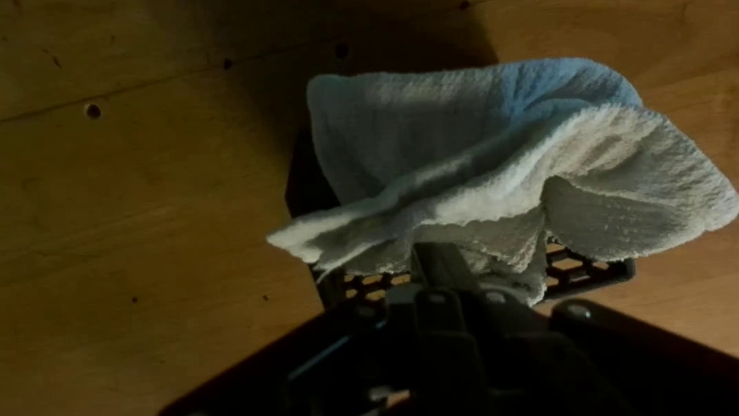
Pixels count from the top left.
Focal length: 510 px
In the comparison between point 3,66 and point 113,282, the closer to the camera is point 3,66.
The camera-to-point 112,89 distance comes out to 301 mm.
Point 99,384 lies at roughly 384 mm from the camera.
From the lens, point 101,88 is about 300 mm away.
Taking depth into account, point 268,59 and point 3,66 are 156 mm apart.
